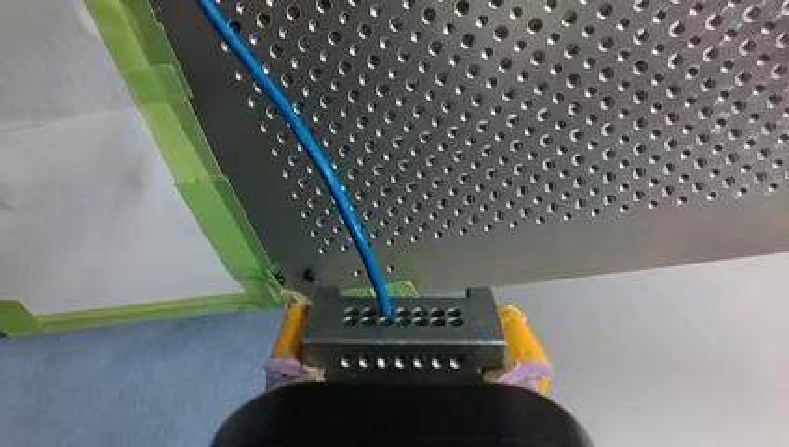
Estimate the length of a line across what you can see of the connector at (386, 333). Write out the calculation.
Physical span ~ 4.5 cm
Endpoints: (302, 333), (505, 335)
Span in the image = sqrt((505 - 302)**2 + (335 - 333)**2) = 203 px
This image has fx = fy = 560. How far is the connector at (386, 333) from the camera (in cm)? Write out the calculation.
Distance from the camera = focal length * physical span / span in the image = 560 * 4.5 / 203 = 12.4 cm
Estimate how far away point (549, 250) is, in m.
0.452
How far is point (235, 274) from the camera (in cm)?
50.5
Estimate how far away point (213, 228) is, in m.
0.467
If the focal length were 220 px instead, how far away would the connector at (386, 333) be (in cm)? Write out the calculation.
Distance from the camera = focal length * physical span / span in the image = 220 * 4.5 / 203 = 4.9 cm
